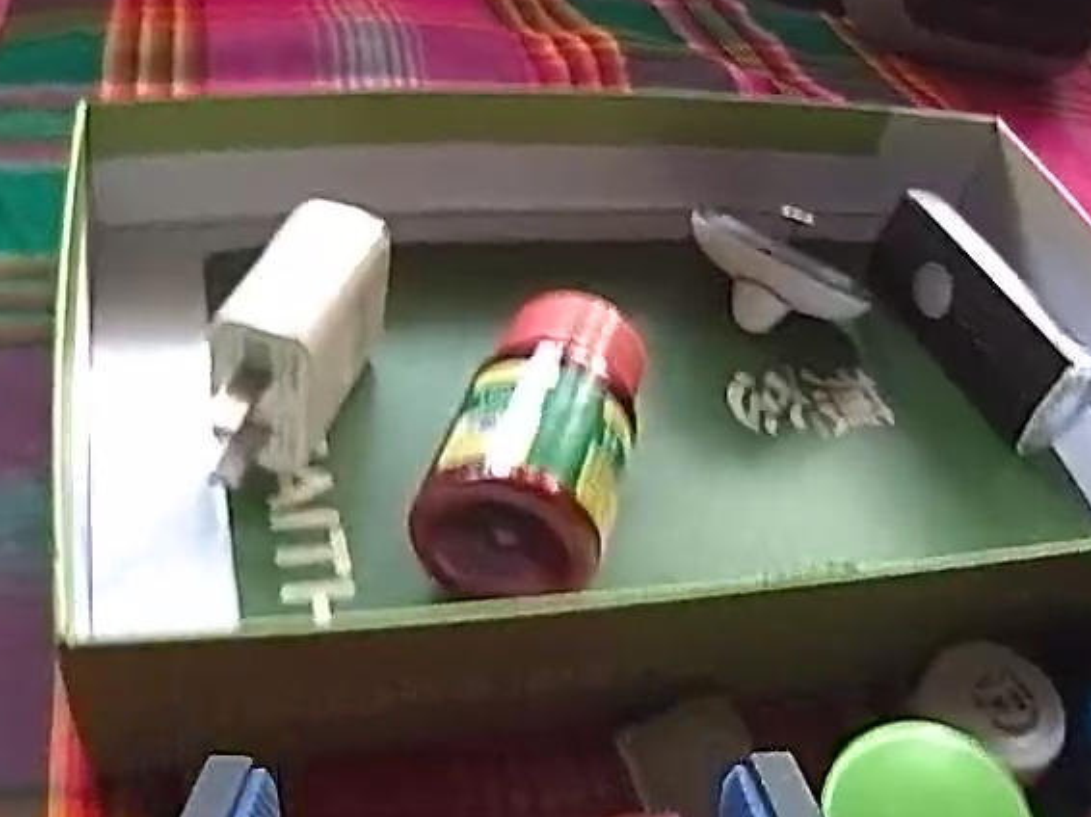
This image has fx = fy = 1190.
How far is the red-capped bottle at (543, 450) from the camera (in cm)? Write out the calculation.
Actual span ~ 3.0 cm
Opposite edges: (448, 427), (624, 471)
Apparent span = sqrt((624 - 448)**2 + (471 - 427)**2) = 181 px
Depth = focal length * actual span / apparent span = 1190 * 3.0 / 181 = 19.7 cm
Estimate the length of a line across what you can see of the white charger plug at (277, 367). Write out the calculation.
Actual span ~ 5.8 cm
Opposite edges: (225, 485), (350, 205)
Apparent span = sqrt((350 - 225)**2 + (485 - 205)**2) = 307 px
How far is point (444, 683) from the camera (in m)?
0.169
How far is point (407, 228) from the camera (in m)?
0.276
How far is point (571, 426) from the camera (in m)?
0.195
